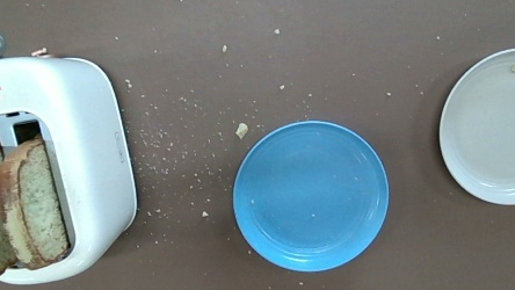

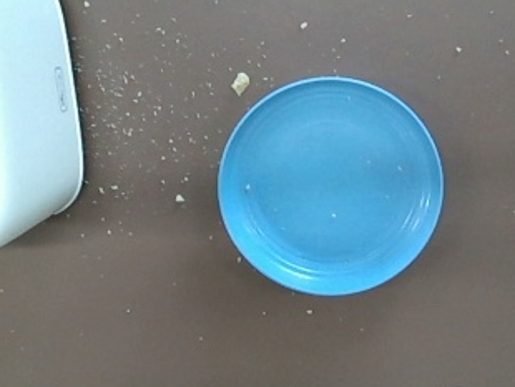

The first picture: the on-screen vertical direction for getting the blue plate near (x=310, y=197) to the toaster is up
